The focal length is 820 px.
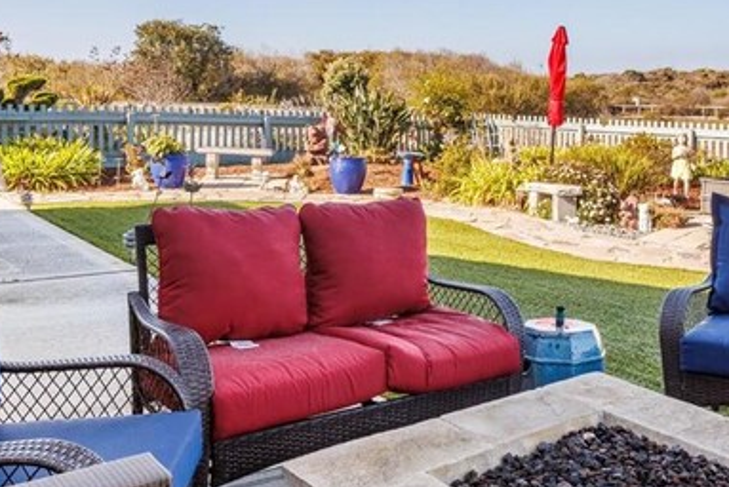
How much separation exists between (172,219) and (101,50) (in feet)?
55.2

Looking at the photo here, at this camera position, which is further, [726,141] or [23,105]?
[23,105]

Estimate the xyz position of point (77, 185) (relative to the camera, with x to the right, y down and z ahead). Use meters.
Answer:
(-3.92, -0.82, 11.84)

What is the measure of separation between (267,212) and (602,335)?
7.21ft

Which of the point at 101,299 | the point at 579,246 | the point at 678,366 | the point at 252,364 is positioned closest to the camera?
the point at 252,364

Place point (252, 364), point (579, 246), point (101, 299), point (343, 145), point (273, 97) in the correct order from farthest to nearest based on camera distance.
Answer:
point (273, 97), point (343, 145), point (579, 246), point (101, 299), point (252, 364)

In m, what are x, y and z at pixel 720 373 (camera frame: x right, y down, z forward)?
(1.35, 0.50, 3.03)

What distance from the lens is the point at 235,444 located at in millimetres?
2469

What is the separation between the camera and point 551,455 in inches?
84.4

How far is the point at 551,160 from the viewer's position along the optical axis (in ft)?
32.0

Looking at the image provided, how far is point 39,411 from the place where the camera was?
3505mm

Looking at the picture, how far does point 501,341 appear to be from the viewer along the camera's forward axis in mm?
2978

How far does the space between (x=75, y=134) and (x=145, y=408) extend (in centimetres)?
1110

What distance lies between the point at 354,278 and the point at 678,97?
25.3m

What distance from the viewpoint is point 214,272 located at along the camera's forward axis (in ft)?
9.41

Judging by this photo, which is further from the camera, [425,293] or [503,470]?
[425,293]

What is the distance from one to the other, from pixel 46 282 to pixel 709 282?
174 inches

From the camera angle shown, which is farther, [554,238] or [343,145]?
[343,145]

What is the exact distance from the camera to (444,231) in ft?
27.1

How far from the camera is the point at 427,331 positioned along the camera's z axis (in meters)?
3.02

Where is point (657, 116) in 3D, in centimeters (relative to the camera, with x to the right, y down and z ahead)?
(709, -305, 1914)

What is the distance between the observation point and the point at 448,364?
9.27ft

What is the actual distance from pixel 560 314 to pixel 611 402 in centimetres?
72
